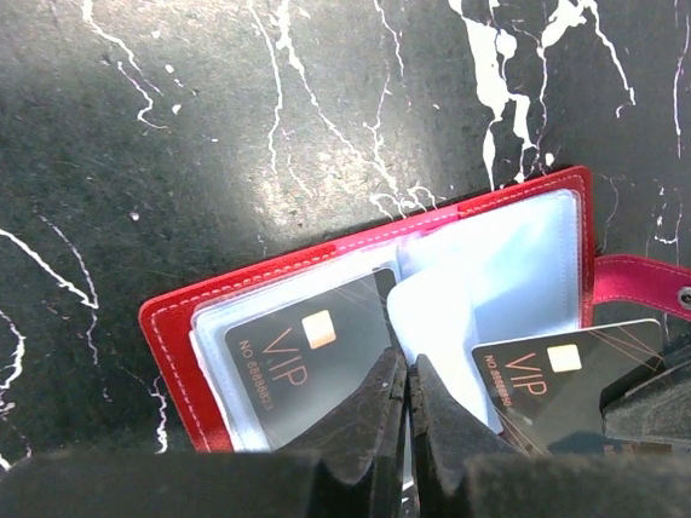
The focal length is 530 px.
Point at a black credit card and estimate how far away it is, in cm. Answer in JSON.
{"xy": [304, 350], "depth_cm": 16.5}
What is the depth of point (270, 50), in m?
0.14
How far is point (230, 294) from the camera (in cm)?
15.1
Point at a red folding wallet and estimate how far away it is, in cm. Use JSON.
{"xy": [478, 272], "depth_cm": 18.4}
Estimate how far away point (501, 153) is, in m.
0.18
